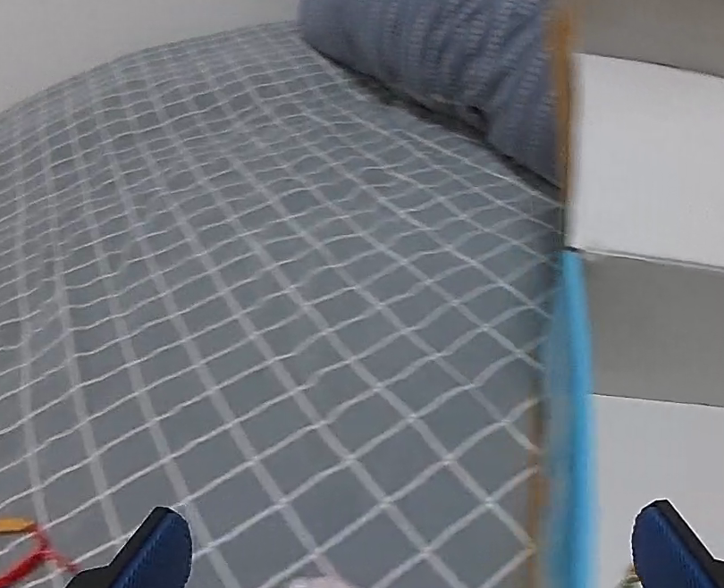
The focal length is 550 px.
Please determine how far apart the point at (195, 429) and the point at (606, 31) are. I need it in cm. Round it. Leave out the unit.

43

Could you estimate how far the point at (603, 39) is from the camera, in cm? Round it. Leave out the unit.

38

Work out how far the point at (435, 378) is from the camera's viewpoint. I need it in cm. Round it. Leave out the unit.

37

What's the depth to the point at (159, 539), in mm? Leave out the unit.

92

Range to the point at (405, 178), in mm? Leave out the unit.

621

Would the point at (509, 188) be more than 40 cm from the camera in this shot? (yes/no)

Yes.

